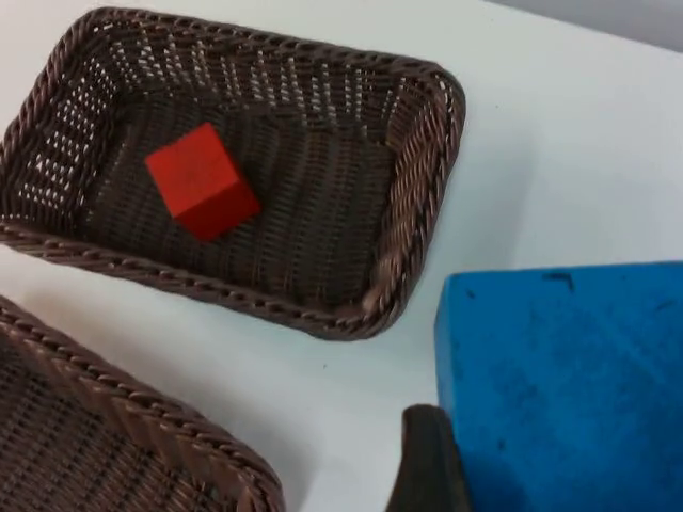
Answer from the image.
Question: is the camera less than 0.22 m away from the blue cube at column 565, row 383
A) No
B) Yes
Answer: B

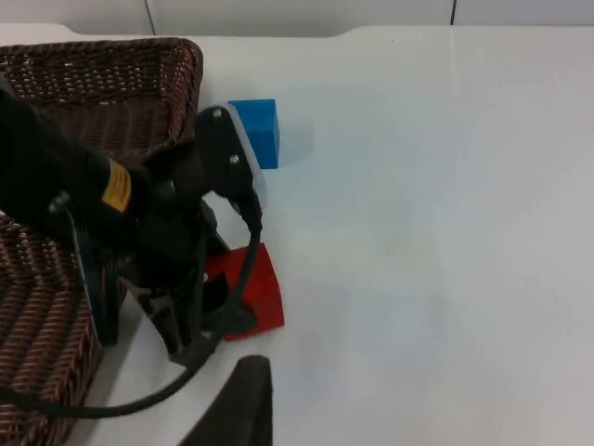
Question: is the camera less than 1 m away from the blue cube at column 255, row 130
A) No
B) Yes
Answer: B

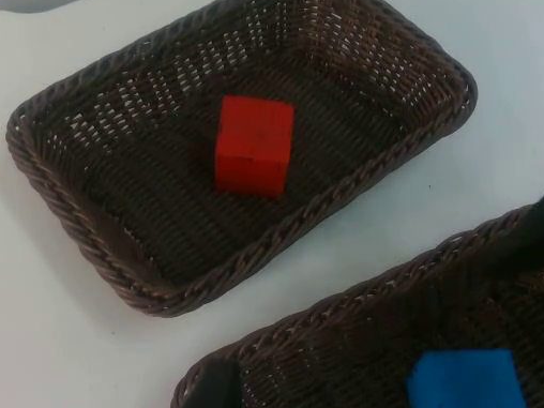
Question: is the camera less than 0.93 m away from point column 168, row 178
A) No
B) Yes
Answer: B

